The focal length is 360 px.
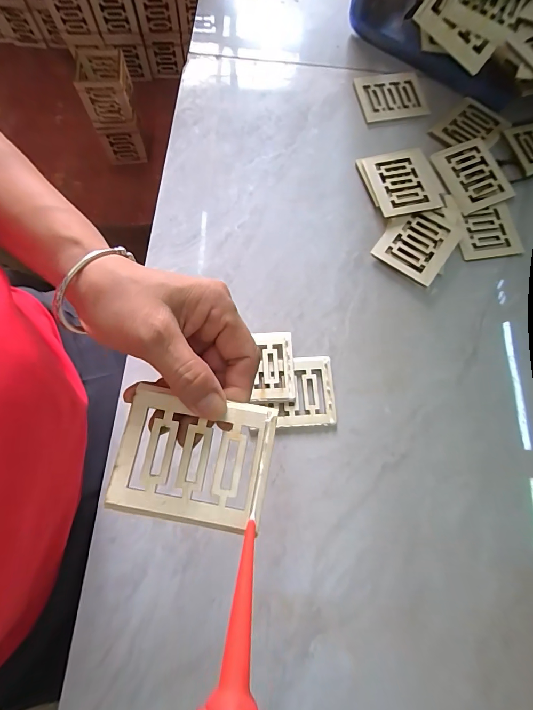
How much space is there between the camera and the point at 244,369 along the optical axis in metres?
0.204

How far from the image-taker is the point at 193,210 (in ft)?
1.217

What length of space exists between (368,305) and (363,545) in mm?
219

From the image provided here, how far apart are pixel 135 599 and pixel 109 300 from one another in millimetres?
252

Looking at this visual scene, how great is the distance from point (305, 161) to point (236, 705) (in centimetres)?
43.9

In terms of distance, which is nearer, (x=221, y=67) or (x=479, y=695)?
(x=479, y=695)

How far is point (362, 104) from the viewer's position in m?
0.412

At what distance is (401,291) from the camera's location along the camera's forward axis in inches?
14.42

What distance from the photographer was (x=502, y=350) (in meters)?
0.361

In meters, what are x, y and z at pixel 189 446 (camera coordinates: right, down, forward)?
(-0.043, 0.049, 0.198)

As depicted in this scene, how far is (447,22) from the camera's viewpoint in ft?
1.046

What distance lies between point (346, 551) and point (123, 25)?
84.1 cm

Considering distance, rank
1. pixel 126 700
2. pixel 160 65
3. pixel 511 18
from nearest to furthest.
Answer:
pixel 126 700
pixel 511 18
pixel 160 65

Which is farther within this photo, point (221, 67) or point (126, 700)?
point (221, 67)

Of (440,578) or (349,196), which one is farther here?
(349,196)

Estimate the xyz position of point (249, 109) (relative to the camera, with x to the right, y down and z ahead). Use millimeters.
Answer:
(-20, -293, 406)

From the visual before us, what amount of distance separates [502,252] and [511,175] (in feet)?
0.332

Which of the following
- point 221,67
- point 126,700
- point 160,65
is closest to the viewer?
point 126,700

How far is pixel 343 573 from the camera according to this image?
31.0 cm

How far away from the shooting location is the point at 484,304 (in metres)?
0.370

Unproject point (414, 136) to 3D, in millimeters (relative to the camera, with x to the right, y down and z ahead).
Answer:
(172, -255, 404)

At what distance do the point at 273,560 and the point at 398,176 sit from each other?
0.402 meters

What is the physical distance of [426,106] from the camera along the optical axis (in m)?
0.414
